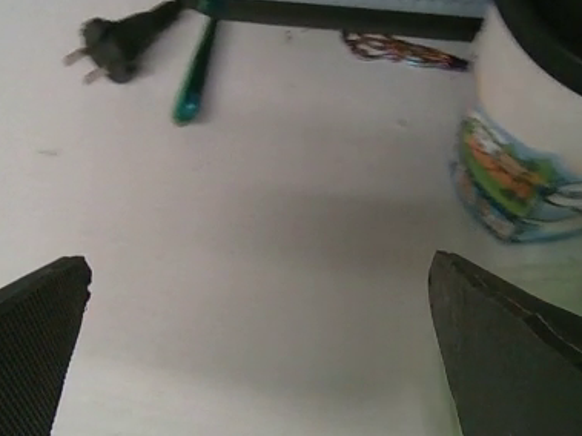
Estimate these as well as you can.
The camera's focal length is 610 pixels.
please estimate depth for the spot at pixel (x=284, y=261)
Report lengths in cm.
24
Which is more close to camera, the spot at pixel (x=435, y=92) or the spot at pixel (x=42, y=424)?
spot at pixel (x=42, y=424)
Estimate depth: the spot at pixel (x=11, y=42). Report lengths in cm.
29
